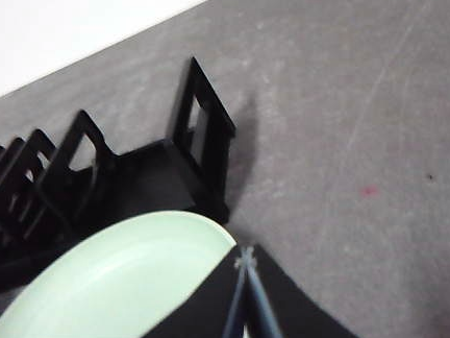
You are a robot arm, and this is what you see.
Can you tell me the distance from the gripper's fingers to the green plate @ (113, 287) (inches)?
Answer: Distance is 7.9 inches.
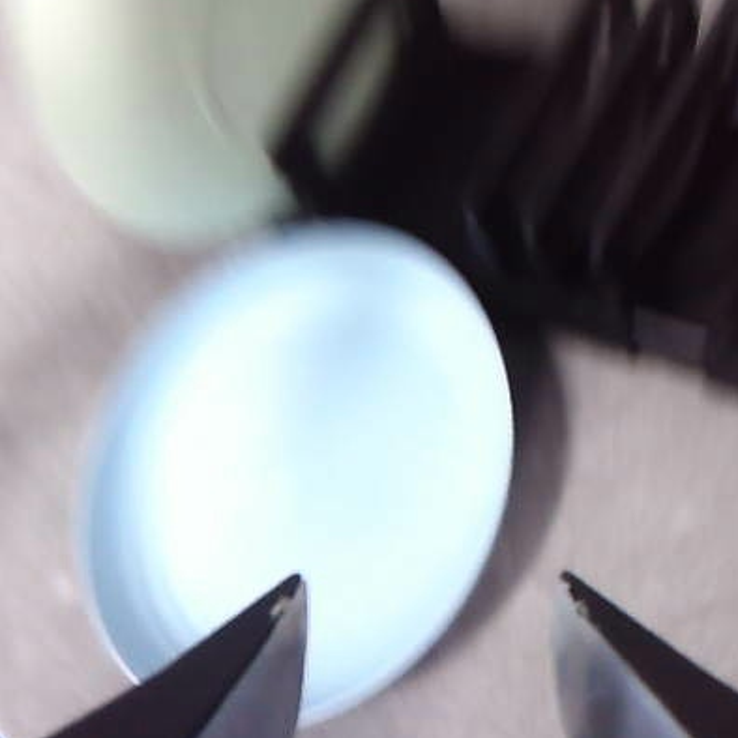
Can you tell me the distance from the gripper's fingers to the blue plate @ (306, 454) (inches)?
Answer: Distance is 9.0 inches.
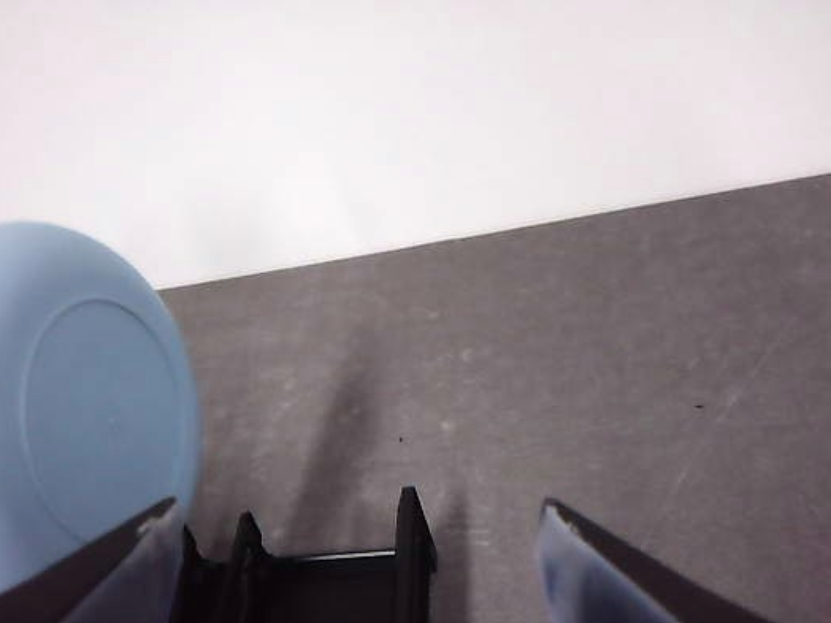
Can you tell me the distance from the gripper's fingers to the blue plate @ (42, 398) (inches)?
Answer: Distance is 8.4 inches.
